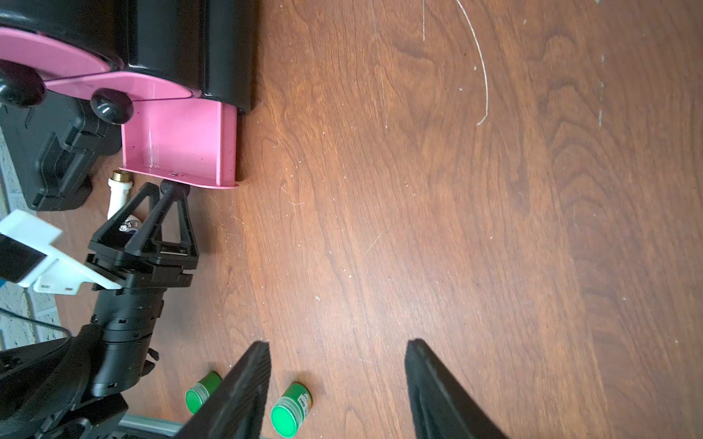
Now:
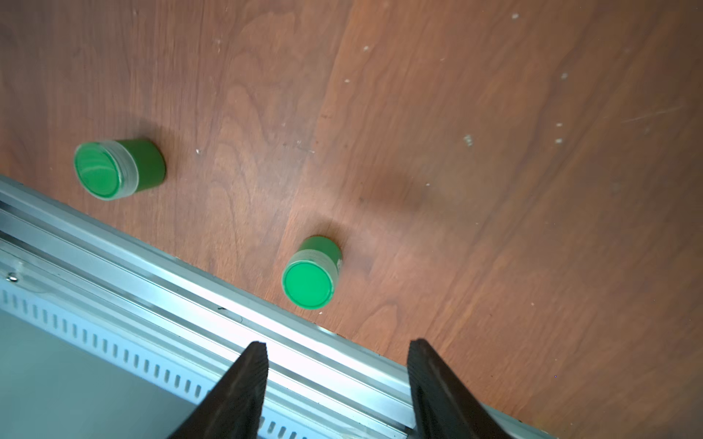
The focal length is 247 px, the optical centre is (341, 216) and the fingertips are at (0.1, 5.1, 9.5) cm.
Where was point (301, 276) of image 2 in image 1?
[277, 417]
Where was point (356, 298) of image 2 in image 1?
[331, 415]
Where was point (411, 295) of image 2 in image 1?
[354, 397]
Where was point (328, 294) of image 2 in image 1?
[294, 430]
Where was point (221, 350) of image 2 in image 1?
out of view
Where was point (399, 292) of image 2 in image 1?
[347, 398]
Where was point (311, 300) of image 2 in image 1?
[287, 431]
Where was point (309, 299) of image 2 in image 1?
[286, 430]
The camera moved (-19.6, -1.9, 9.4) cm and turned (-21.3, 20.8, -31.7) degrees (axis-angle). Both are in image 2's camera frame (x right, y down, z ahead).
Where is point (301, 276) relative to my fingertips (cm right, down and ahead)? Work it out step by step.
Same point in image 1: (277, 417)
Lens distortion: small
Without the rotation = (277, 417) rotated by (21.3, -20.8, 31.7) degrees = (110, 241)
Shift in x = 110 - 301 = -191 px
Pixels from centre = 110 - 341 = -231 px
Depth = (focal length * move right - pixels from centre * move ahead) / shift = (247 * (-19.6) - (-231) * 9.4) / (-191) = (-4841.2 - (-2171.4)) / (-191) = -2669.8 / (-191) = 14.0 cm
Right of the camera: about -2.3 cm
Down from the camera: about 3.2 cm
From the fingertips = (right, down, depth) - fingertips = (-2.3, 3.2, 14.0) - (0.1, 5.1, 9.5) = (-2.4, -1.9, 4.5) cm
Between the fingers? no
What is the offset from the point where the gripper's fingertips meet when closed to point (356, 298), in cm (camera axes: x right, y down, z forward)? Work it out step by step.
Same point in image 1: (331, 415)
Lens distortion: small
Without the rotation = (331, 415) rotated by (21.3, -20.8, 31.7) degrees = (172, 259)
Shift in x = 172 - 356 = -184 px
Pixels from centre = 172 - 341 = -169 px
Depth = (focal length * move right - pixels from centre * move ahead) / shift = (247 * (-19.6) - (-169) * 9.4) / (-184) = (-4841.2 - (-1588.6)) / (-184) = -3252.6 / (-184) = 17.7 cm
Right of the camera: about 1.1 cm
Down from the camera: about 5.5 cm
From the fingertips = (right, down, depth) - fingertips = (1.1, 5.5, 17.7) - (0.1, 5.1, 9.5) = (1.0, 0.4, 8.2) cm
Between the fingers? no
